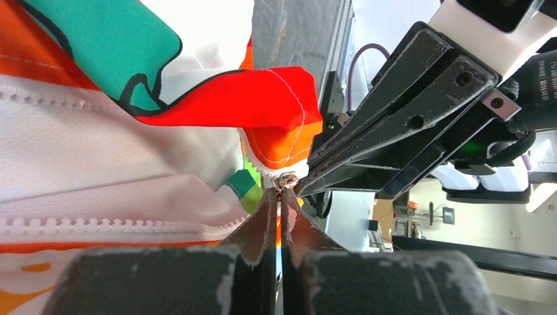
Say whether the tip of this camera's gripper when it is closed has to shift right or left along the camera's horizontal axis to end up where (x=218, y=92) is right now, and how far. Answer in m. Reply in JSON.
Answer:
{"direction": "left", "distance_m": 0.025}

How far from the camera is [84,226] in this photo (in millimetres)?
107

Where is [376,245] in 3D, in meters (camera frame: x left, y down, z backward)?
(-0.268, 0.252, -0.815)

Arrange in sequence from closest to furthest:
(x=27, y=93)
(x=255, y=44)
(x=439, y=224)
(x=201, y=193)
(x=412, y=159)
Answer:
(x=27, y=93) → (x=201, y=193) → (x=412, y=159) → (x=255, y=44) → (x=439, y=224)

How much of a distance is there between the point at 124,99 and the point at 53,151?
0.104 feet

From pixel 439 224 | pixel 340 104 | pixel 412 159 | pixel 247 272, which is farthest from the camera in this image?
pixel 439 224

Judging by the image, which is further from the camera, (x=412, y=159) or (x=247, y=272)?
(x=412, y=159)

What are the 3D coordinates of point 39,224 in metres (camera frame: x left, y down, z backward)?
(0.083, 0.022, -0.096)

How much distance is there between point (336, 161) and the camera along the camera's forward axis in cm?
17.2

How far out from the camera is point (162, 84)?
0.122 m

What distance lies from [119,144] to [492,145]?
0.300 m

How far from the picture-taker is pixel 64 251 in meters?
0.102

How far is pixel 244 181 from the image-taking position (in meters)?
0.193

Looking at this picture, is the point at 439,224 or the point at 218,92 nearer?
the point at 218,92

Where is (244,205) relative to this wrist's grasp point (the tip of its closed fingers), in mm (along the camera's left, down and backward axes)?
(23, 12, -34)

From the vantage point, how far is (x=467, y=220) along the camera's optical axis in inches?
141.22

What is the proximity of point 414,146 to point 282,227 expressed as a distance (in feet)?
0.434

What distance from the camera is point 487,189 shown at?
45.3 cm

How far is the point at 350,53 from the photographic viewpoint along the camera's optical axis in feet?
1.717

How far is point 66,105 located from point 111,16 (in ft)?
0.123

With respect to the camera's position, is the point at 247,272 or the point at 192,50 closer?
the point at 247,272

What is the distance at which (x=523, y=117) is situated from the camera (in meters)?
0.204

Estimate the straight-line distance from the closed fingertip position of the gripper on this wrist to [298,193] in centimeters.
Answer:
2.4

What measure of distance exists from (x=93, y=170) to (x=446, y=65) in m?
0.190

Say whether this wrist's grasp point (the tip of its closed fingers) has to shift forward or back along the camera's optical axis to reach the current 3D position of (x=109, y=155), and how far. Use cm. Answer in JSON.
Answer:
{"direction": "back", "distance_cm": 2.7}

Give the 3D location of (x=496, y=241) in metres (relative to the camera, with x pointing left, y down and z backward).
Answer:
(-2.541, 0.991, -3.336)

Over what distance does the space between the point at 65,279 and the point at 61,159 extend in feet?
0.310
